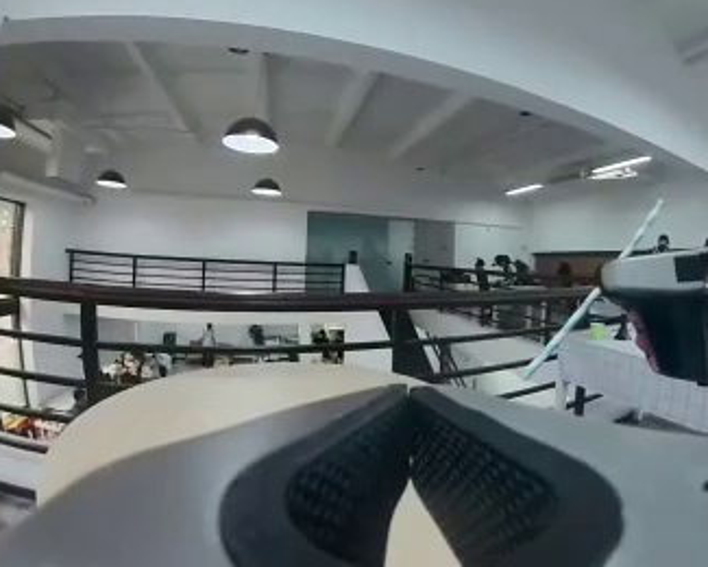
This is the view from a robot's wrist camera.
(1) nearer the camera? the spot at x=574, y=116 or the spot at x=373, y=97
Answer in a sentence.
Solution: The nearer one is the spot at x=574, y=116.
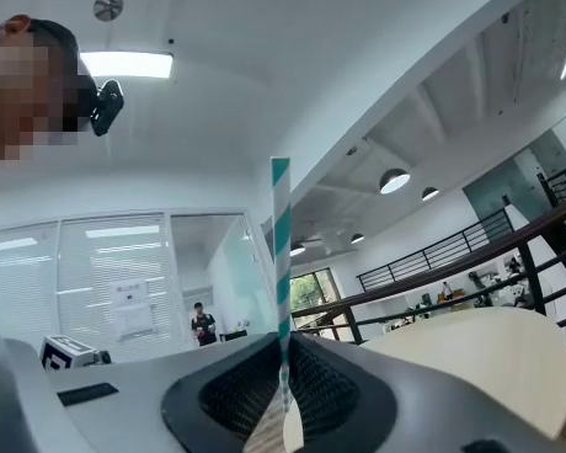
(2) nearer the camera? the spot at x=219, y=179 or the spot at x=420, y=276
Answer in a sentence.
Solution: The nearer one is the spot at x=420, y=276.
